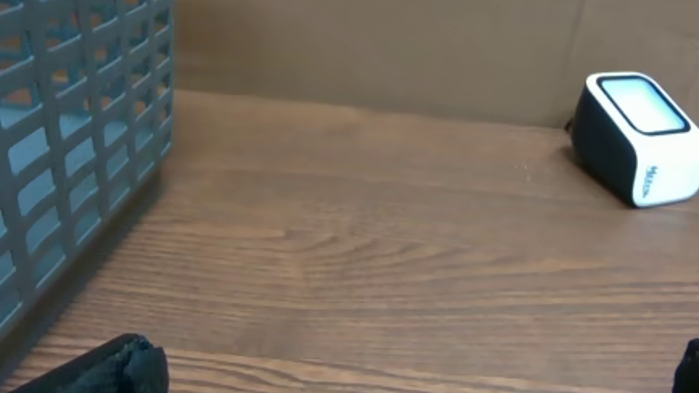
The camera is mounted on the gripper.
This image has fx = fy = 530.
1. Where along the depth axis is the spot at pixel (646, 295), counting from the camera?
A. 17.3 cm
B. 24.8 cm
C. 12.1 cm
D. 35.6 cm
D
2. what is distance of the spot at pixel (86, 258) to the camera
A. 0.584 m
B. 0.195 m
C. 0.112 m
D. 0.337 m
D
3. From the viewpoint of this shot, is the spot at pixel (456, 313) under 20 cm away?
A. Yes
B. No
B
